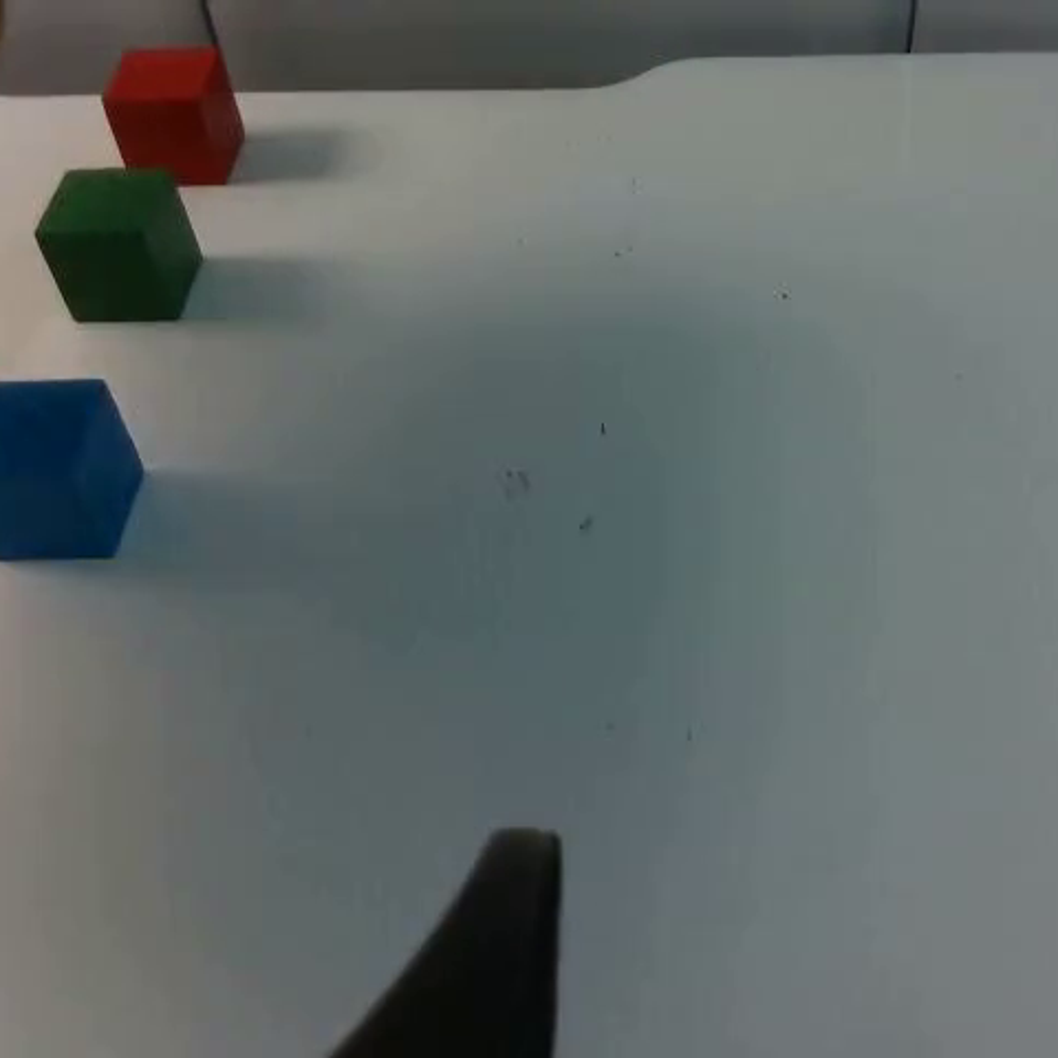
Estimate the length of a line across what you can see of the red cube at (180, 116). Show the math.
True size: about 6.6 cm
Endpoints: (109, 121), (239, 112)
Apparent size = sqrt((239 - 109)^2 + (121 - 112)^2) = 130 px
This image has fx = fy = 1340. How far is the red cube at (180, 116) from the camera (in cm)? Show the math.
Depth = focal length * true size / apparent size = 1340 * 6.6 / 130 = 68.0 cm
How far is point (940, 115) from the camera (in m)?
0.712
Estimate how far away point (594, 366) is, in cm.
59.4
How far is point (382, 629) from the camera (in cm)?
50.2
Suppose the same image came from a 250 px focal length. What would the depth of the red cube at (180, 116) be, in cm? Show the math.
Depth = focal length * true size / apparent size = 250 * 6.6 / 130 = 12.7 cm
